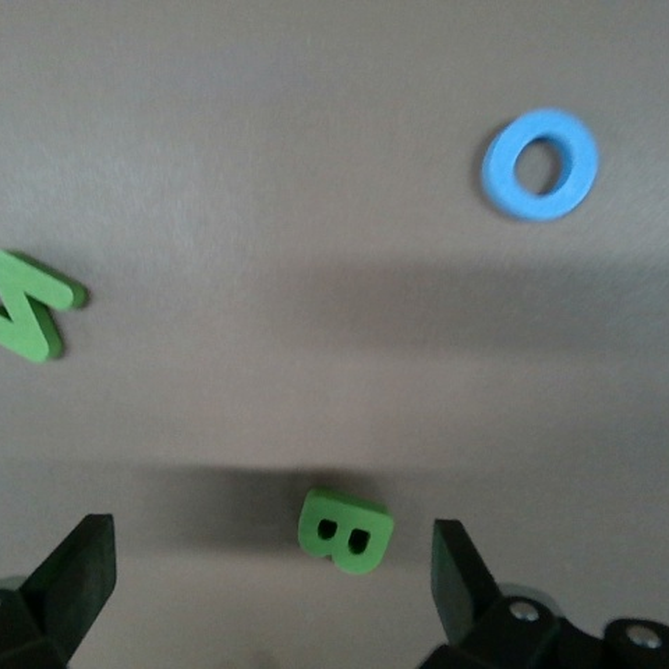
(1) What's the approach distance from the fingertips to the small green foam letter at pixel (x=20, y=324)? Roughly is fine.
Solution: It's 2 cm.
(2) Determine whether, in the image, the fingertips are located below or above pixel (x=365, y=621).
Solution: In the image, the fingertips are above pixel (x=365, y=621).
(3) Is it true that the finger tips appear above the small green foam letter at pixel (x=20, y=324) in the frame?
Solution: No.
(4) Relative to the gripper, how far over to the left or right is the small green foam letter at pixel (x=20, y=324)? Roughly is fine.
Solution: 9 cm to the left to line up with the small green foam letter at pixel (x=20, y=324).
